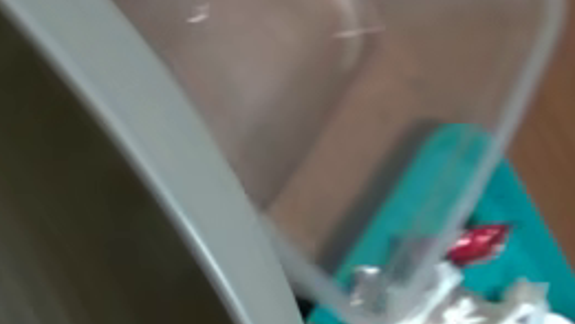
Taking depth into account, pixel (x=554, y=241) and pixel (x=353, y=34) are 20 centimeters apart.
From the camera's viewpoint, the farther of pixel (x=516, y=60) and pixel (x=554, y=241) is pixel (x=554, y=241).
Pixel (x=494, y=31) is at a depth of 33 centimeters.
Looking at pixel (x=335, y=197) and pixel (x=159, y=7), what sits nearer the lens is pixel (x=159, y=7).
Of the two, pixel (x=122, y=3) and pixel (x=353, y=34), the one nearest the camera is pixel (x=122, y=3).
